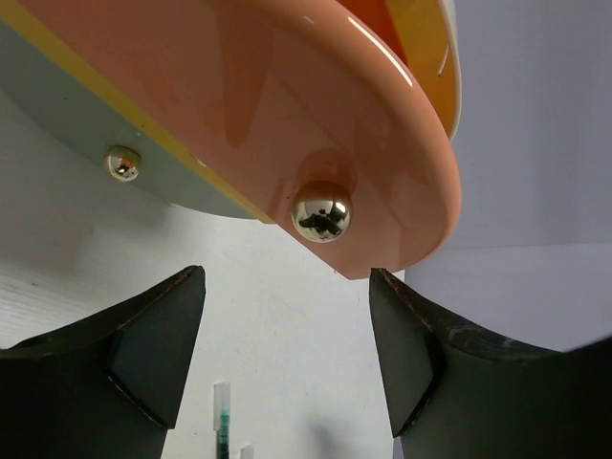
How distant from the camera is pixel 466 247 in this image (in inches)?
38.32

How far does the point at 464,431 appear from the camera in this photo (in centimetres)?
6.7

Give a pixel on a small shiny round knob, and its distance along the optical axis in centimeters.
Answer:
[320,213], 13.3 centimeters

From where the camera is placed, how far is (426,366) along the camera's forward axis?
81 mm

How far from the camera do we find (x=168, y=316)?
0.362ft

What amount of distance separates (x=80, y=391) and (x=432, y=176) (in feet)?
0.362

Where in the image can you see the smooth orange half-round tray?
[373, 115]

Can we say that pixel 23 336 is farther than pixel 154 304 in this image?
Yes

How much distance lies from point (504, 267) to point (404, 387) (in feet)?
3.097

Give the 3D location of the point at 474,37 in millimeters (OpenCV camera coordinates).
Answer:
(232, -258, 491)

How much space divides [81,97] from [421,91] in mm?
175

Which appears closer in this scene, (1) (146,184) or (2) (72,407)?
(2) (72,407)

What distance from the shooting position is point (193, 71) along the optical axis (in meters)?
0.110

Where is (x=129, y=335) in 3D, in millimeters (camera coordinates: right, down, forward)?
(-39, 24, 86)

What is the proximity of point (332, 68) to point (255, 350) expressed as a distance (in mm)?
379

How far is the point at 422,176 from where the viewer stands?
0.403 ft

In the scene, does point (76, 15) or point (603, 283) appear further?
point (603, 283)

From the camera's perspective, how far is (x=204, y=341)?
0.362 m

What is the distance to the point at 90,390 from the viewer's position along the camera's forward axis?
0.070 m
